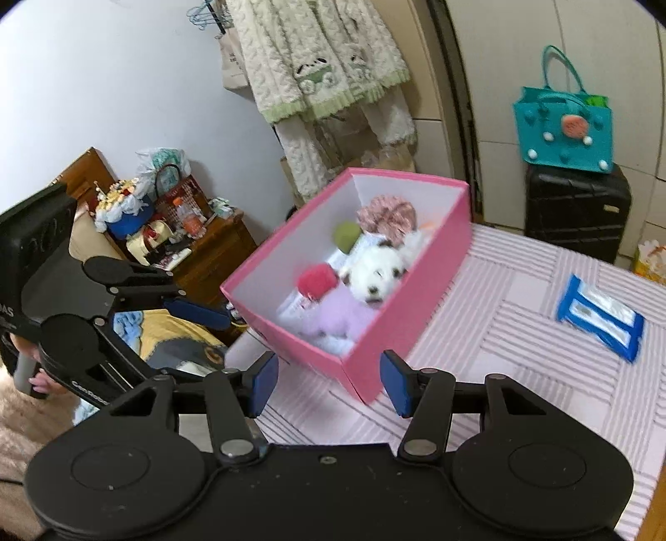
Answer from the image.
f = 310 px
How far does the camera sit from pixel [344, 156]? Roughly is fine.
About 1480 mm.
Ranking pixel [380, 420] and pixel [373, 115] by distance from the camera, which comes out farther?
Pixel [373, 115] is further away.
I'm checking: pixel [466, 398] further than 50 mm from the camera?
yes
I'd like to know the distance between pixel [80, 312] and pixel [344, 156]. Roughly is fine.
I'd say 1513 mm.
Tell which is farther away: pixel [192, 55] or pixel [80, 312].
The farther one is pixel [192, 55].
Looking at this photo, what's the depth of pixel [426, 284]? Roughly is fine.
Estimated at 329 mm.
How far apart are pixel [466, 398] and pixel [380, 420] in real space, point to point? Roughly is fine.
About 253 mm.
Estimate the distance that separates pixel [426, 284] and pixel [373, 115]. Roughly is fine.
Roughly 1053 mm.
